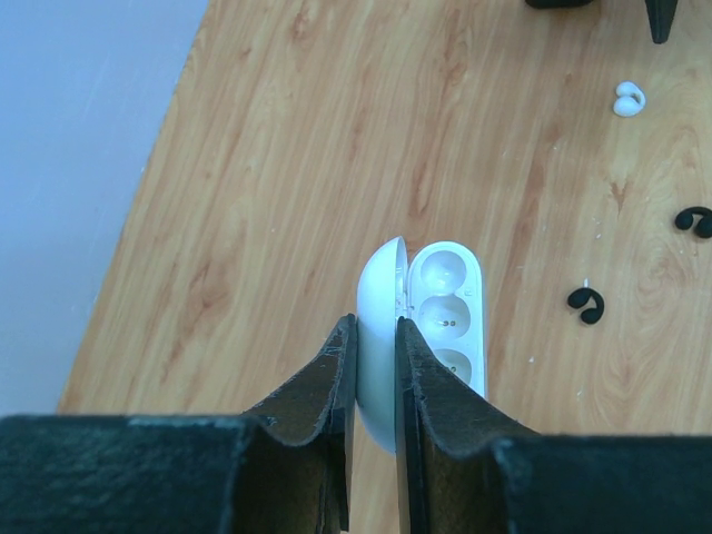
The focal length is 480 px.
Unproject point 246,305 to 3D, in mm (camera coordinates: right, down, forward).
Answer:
(-105, 37, 472)

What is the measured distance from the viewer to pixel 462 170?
415mm

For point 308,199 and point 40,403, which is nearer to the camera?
point 308,199

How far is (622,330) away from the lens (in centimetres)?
33.4

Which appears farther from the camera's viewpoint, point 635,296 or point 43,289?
point 43,289

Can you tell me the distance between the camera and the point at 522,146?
0.398 metres

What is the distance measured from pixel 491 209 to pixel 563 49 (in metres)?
0.155

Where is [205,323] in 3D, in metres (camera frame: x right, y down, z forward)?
(-0.149, 0.056, 0.487)

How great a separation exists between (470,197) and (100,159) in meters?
0.396

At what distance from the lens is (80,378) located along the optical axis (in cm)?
53.7

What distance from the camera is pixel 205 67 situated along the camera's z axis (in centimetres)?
57.6

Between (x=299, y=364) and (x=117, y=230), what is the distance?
0.289 m

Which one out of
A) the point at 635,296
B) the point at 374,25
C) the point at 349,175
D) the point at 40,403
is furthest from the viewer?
the point at 40,403

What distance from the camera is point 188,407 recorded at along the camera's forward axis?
47.1 centimetres

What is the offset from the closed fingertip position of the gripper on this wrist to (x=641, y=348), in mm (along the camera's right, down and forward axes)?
(195, 39, 178)

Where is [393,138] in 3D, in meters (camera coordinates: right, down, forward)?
(0.035, -0.120, 0.450)

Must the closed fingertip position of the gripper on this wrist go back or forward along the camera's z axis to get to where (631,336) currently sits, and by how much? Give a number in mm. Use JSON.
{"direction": "forward", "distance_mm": 182}

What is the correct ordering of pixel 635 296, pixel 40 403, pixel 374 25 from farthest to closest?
pixel 40 403, pixel 374 25, pixel 635 296

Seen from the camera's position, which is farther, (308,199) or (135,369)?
(135,369)

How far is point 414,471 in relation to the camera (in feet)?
0.263

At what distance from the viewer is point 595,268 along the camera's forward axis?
0.352 m

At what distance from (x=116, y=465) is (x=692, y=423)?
0.373m

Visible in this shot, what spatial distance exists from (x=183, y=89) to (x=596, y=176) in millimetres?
470

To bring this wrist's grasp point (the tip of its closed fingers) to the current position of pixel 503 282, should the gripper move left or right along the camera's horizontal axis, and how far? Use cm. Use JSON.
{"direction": "right", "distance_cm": 11.1}

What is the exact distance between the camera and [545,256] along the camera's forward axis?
36.9 centimetres

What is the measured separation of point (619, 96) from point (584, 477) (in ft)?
1.371

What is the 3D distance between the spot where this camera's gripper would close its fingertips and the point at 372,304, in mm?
14
